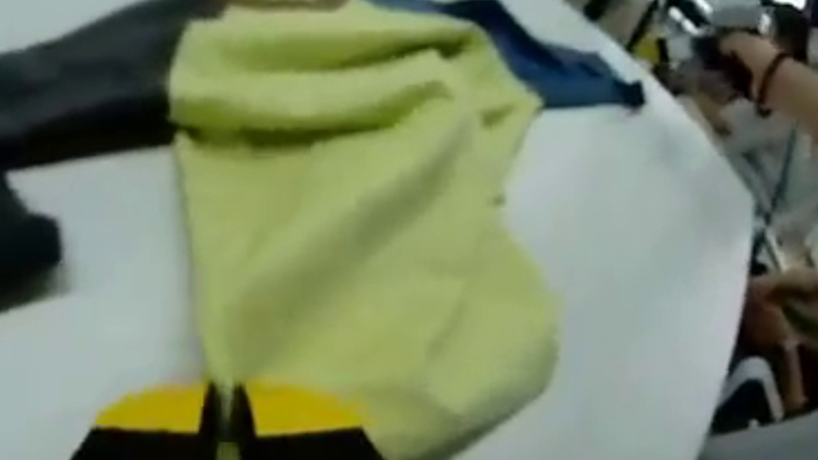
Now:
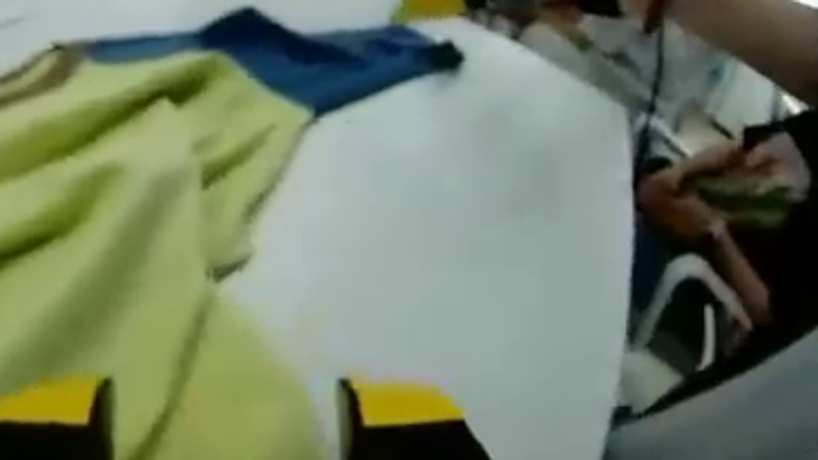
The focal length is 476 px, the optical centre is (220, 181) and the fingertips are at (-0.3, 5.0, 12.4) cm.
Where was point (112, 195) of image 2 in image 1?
[430, 109]
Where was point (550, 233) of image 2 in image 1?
[693, 265]
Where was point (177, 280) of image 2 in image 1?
[469, 195]
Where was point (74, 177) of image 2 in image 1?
[399, 84]
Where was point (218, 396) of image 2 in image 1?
[495, 293]
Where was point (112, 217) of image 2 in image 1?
[437, 126]
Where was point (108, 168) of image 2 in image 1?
[432, 86]
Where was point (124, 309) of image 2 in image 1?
[432, 205]
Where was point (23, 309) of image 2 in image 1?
[350, 181]
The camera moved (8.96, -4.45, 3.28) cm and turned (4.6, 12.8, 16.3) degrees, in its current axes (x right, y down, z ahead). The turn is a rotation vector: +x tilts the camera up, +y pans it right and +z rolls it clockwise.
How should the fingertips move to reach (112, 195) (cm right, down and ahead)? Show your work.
Match in image 1: (430, 109)
Lens distortion: too large to triangulate
Depth ≈ 20.2 cm
Right of the camera = (x − centre x) × depth ÷ focal length = (112 − 220) × 20.2 ÷ 476 = -4.6 cm
Down from the camera = (y − centre y) × depth ÷ focal length = (195 − 181) × 20.2 ÷ 476 = 0.6 cm
From the fingertips = (right, down, depth) − fingertips = (-4.6, 0.6, 20.2) − (-0.3, 5.0, 12.4) = (-4.3, -4.4, 7.8) cm
Between the fingers? no
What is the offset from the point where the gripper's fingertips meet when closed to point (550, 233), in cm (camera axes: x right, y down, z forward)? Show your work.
Match in image 1: (693, 265)
Lens distortion: too large to triangulate
Depth ≈ 25.3 cm
Right of the camera ≈ 21.4 cm
Down from the camera ≈ 3.4 cm
From the fingertips = (right, down, depth) − fingertips = (21.4, 3.4, 25.3) − (-0.3, 5.0, 12.4) = (21.7, -1.6, 12.9) cm
Between the fingers? no
